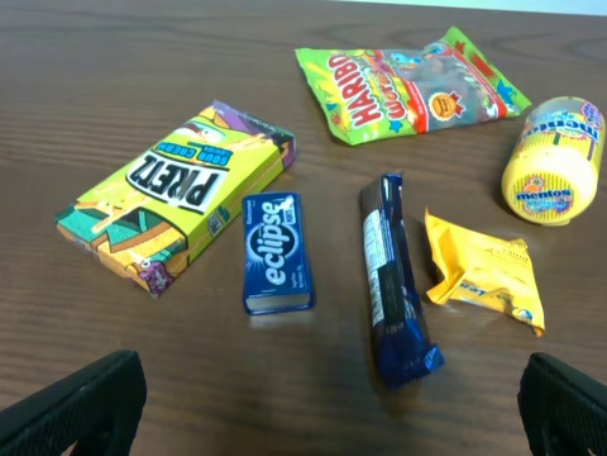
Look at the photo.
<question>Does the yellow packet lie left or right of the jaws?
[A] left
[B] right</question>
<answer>B</answer>
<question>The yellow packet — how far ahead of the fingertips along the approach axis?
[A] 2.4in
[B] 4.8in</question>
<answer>B</answer>
